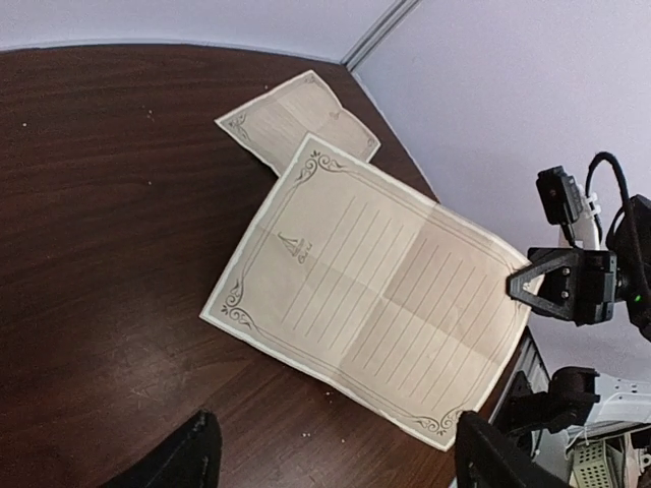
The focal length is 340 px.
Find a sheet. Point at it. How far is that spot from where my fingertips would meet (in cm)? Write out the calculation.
Where the fingertips would meet: pixel (338, 431), depth ~ 9.3 cm
Sheet: pixel (358, 282), depth ~ 26.6 cm
Forward = object depth - fingertip depth = 26.6 - 9.3 = 17.3 cm
Right of the fingertips ~ 1.8 cm
Down from the fingertips ~ -3.1 cm
Distance = sqrt(forward**2 + right**2 + down**2) = sqrt(17.3**2 + 1.8**2 + (-3.1)**2) = 17.7 cm
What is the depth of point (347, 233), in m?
0.268
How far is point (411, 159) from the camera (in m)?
0.704
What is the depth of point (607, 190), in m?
0.462
